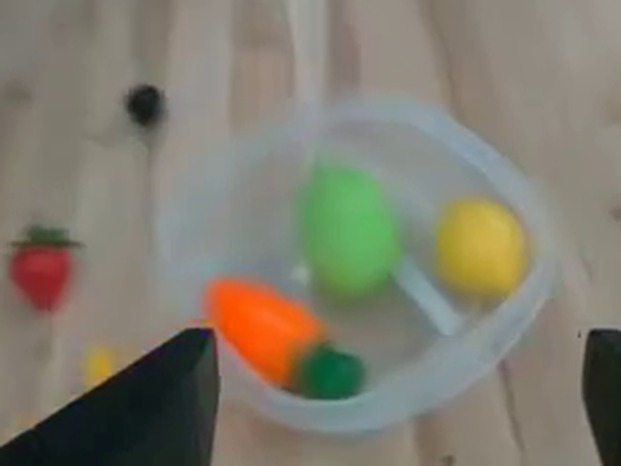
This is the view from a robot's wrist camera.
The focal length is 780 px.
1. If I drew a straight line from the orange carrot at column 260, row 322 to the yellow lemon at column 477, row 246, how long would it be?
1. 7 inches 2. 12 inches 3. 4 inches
3
